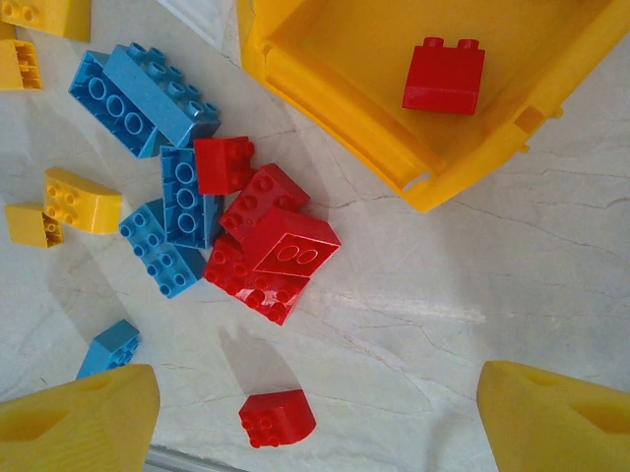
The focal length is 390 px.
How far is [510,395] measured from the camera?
79 mm

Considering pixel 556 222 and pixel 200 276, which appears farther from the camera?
pixel 200 276

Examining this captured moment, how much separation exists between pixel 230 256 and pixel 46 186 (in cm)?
15.4

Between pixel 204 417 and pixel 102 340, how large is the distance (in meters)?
0.105

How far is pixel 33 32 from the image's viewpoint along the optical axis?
0.267 m

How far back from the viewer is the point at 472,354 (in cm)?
23.7

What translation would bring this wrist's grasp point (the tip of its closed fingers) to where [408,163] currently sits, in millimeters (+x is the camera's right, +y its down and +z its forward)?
(43, -69, 83)

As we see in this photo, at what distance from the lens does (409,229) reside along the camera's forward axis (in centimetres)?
22.7

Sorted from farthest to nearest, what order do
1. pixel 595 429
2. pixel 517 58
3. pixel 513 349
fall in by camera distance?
1. pixel 513 349
2. pixel 517 58
3. pixel 595 429

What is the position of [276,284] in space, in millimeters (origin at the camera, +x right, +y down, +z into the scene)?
(-21, 29, 241)

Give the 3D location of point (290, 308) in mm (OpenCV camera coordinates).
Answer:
(-12, 45, 246)

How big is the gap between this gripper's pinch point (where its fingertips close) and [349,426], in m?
0.216

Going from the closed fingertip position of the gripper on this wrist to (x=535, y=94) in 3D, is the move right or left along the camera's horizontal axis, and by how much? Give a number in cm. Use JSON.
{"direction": "right", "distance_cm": 7.1}

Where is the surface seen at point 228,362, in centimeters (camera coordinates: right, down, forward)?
(-6.3, 9.7, 29.8)

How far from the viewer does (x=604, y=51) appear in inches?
4.56

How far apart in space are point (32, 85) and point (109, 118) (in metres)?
0.083

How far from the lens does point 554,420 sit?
6.5 cm

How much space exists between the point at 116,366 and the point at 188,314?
7.6 cm

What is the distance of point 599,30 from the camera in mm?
114

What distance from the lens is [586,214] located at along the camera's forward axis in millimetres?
197

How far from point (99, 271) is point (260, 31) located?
23.8 centimetres

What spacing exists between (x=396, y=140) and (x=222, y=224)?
0.118 meters

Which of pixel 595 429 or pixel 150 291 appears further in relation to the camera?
pixel 150 291

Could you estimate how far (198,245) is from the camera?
24.9 centimetres

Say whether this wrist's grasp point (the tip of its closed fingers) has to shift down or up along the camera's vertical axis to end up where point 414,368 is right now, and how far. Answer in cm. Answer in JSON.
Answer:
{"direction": "down", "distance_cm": 5.0}

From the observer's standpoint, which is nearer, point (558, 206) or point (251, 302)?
point (558, 206)

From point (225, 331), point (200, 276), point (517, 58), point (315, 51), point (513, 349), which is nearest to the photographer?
point (517, 58)
